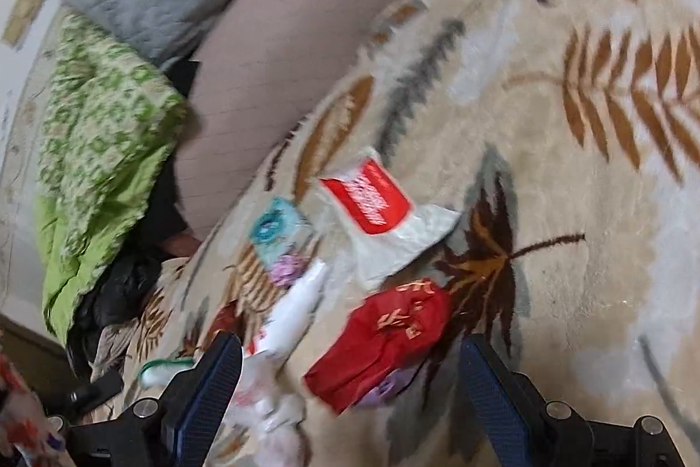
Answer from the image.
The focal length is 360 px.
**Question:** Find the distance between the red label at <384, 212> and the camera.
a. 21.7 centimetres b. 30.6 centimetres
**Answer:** a

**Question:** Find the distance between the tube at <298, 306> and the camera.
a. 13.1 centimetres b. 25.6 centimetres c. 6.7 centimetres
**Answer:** b

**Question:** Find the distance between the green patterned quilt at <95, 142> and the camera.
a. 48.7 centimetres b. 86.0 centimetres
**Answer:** a

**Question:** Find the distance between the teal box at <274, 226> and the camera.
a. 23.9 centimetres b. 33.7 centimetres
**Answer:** b

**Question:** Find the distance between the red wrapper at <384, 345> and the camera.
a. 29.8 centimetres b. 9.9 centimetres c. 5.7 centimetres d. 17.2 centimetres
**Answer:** d

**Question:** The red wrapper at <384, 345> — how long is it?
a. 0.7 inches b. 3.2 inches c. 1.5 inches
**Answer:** b

